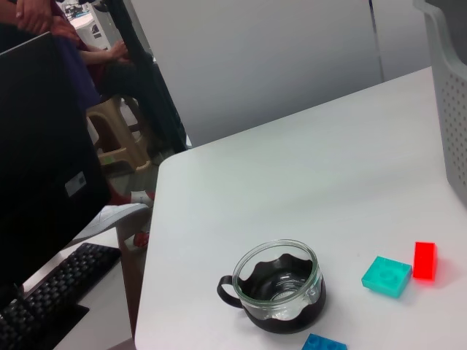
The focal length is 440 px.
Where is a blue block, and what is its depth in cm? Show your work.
Location: (387, 277)
Endpoints: (381, 292), (391, 260)
Size in pixels = √((391 − 381)² + (292 − 260)²) = 34 px
Actual size ≈ 3.0 cm
Depth = focal length × actual size ÷ size in pixels = 440 × 3.0 ÷ 34 = 38.8 cm
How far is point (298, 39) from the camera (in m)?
0.767
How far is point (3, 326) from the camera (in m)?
0.780
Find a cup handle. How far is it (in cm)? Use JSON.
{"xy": [234, 302], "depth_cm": 40.2}
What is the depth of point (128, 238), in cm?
101.2
